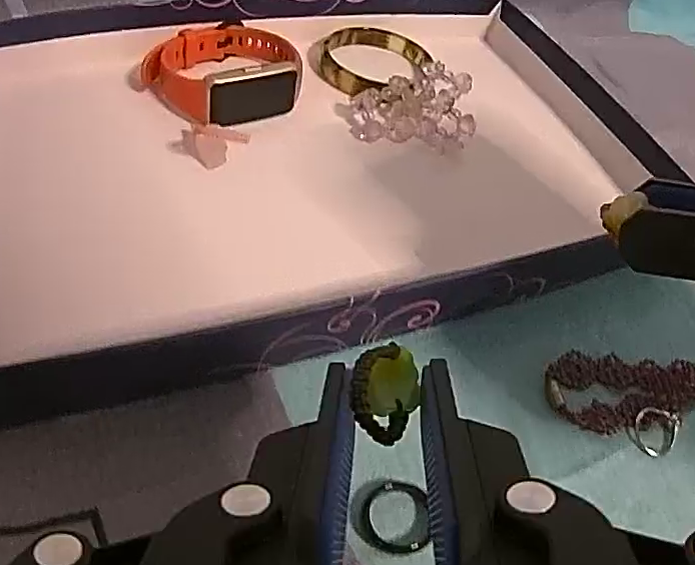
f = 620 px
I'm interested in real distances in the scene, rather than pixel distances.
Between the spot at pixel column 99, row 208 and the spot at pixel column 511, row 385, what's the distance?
Around 160 mm.
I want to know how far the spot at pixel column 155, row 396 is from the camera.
Around 175 mm.
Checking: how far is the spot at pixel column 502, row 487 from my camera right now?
Around 86 mm.
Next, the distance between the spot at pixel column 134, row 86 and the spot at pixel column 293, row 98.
Around 75 mm.
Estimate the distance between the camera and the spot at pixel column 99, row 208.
Around 215 mm.
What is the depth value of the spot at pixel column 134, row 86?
Around 262 mm.
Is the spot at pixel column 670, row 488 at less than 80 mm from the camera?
No.
